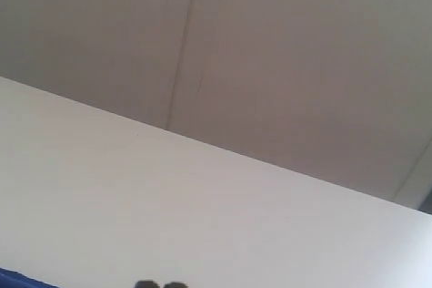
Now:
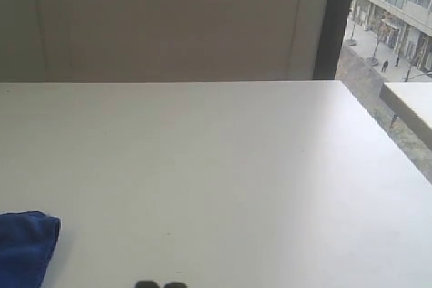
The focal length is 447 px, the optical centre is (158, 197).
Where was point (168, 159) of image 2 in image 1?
[272, 280]
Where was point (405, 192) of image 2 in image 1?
out of view
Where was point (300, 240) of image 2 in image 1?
out of view
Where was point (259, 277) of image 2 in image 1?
out of view
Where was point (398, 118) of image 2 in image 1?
out of view
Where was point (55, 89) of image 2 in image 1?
[181, 144]
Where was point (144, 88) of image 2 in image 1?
[267, 169]
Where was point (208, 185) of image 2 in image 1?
out of view
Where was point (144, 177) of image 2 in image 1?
out of view
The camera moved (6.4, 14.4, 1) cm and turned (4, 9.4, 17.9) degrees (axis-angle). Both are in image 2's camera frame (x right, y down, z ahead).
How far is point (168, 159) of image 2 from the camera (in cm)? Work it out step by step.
Match in image 1: (272, 280)
Lens distortion: small
Without the rotation = (272, 280) rotated by (-4, -9.4, -17.9) degrees = (223, 282)
Shift in y = 282 - 159 = 123 px
Pixels from centre = 282 - 197 = 85 px
Depth = (focal length * move down - pixels from centre * move ahead) / shift = (447 * 14.4 - 85 * 1) / 123 = (6436.8 - 85) / 123 = 6351.8 / 123 = 51.6 cm
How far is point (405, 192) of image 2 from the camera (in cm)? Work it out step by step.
Match in image 1: out of view, so can't triangulate
Depth by eye: about 45.2 cm
